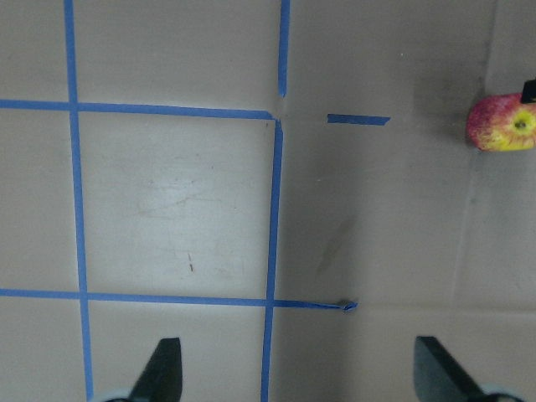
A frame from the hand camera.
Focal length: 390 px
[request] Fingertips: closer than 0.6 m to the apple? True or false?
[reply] True.
